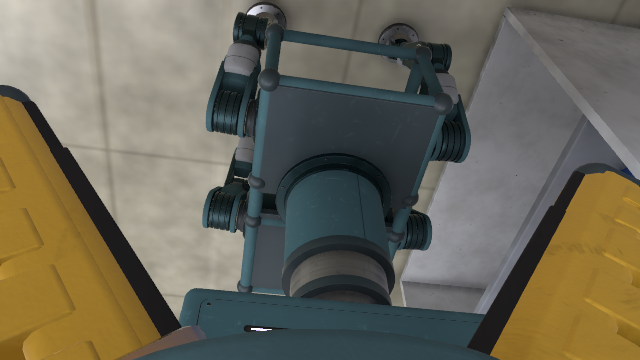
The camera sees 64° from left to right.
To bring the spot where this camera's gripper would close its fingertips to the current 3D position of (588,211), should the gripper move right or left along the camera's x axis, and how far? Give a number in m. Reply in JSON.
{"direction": "right", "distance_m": 0.053}

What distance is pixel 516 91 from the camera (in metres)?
1.31

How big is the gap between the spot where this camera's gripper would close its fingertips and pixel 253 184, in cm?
75.1

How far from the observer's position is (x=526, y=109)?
4.401 ft

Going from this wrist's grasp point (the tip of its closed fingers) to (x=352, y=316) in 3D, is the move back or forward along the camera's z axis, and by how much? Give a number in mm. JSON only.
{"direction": "forward", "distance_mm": 397}

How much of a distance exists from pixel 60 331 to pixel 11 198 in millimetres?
26

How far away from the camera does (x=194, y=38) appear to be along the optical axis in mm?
1226

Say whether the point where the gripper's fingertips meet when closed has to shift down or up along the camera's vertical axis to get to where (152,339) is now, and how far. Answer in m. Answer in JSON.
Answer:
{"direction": "down", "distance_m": 0.019}

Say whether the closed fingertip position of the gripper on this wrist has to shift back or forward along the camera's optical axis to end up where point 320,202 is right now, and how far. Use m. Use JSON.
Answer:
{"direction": "forward", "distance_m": 0.649}

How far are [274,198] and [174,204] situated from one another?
25.05 inches

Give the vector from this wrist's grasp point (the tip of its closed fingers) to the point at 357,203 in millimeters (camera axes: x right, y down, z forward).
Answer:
(58, 35, 652)

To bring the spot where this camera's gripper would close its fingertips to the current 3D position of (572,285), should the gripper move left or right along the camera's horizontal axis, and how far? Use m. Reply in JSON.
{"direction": "right", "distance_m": 0.042}

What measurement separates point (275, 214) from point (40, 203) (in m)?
0.85

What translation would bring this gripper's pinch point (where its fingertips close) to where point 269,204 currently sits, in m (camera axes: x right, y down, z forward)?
(-0.096, 0.047, 0.883)

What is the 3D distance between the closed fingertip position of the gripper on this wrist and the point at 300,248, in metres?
0.60

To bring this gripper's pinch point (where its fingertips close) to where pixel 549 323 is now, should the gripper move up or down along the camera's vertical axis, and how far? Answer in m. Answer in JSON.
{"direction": "down", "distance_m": 0.020}

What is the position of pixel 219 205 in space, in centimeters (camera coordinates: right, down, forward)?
(-19.4, 4.9, 99.9)

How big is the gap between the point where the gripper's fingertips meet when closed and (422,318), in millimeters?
446

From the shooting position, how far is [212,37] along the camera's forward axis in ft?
4.02

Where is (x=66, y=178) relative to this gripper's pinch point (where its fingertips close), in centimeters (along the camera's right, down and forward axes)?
(-3.9, -0.1, -3.4)
